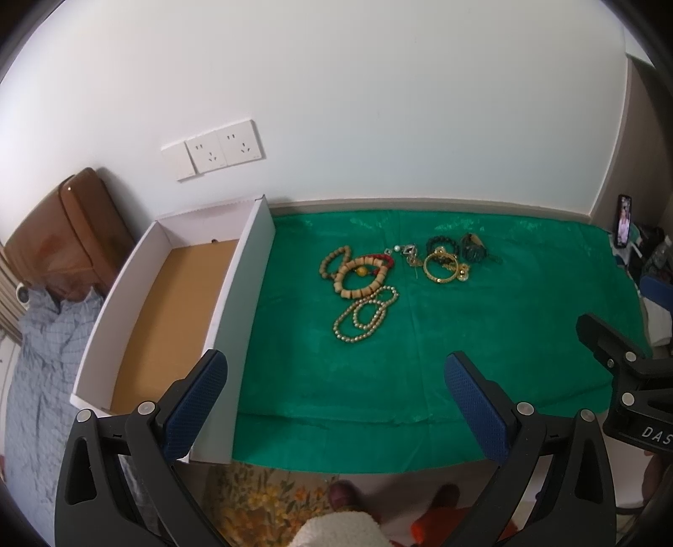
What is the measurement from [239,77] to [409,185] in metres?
0.405

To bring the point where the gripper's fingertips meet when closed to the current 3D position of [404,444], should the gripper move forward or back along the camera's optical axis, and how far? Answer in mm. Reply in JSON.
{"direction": "forward", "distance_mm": 148}

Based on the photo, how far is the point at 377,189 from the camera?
0.524m

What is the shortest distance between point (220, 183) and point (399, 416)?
0.573 metres

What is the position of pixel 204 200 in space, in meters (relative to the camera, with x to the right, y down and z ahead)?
(-0.316, -0.189, 0.564)

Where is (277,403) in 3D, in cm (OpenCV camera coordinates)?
(-7.9, 17.8, 33.5)

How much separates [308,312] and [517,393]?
1.194 feet

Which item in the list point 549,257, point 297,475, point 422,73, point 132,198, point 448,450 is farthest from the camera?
point 297,475

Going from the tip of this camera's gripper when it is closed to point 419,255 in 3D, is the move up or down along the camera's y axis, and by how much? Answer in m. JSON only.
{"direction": "up", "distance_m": 0.078}

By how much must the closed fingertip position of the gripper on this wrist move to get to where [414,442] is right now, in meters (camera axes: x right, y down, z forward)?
(0.106, 0.179, 0.148)

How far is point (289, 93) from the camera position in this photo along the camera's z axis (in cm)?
37.5

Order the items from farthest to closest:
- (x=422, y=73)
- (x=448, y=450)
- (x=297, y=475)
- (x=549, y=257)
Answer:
(x=297, y=475), (x=549, y=257), (x=422, y=73), (x=448, y=450)

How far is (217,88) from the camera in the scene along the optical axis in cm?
35.9

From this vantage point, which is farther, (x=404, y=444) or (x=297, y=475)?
(x=297, y=475)

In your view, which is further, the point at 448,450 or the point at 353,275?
the point at 353,275

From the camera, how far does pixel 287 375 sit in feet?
1.189

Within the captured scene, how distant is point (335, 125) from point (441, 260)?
32.1 centimetres

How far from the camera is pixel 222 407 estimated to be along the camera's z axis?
0.290 m

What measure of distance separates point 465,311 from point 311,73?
483 mm

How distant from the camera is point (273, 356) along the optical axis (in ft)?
1.262

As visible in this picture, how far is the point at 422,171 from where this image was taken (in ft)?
1.570

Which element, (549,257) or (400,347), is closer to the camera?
(400,347)

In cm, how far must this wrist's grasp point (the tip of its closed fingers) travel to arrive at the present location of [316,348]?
26.7

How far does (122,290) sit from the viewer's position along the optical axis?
0.412m

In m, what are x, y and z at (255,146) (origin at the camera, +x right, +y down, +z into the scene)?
(-0.154, -0.261, 0.453)

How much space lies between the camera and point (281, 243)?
0.544 m

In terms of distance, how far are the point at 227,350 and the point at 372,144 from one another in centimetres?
43.5
